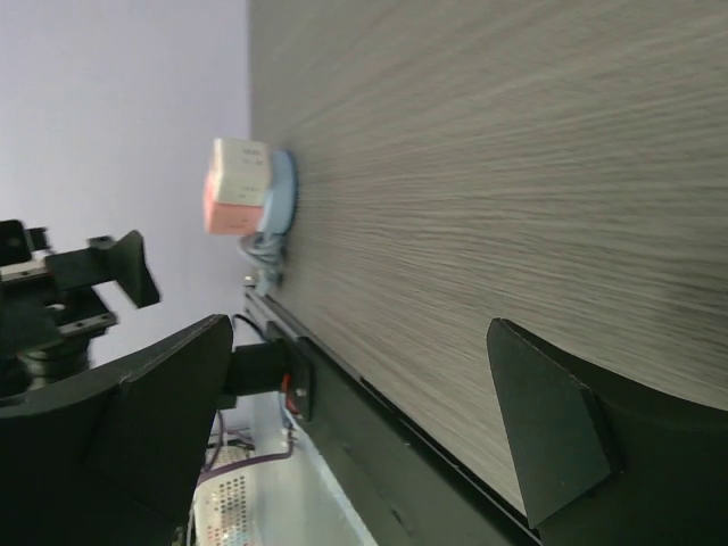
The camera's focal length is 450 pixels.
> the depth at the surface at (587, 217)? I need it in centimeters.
Somewhere near 16.7 cm.
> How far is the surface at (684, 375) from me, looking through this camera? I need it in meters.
0.139 m or so.
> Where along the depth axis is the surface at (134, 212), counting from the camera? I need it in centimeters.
Somewhere near 72.5 cm.
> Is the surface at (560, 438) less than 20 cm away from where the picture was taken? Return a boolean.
true
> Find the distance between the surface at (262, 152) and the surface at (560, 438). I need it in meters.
I get 0.462 m.
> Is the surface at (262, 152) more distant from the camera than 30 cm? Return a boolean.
true
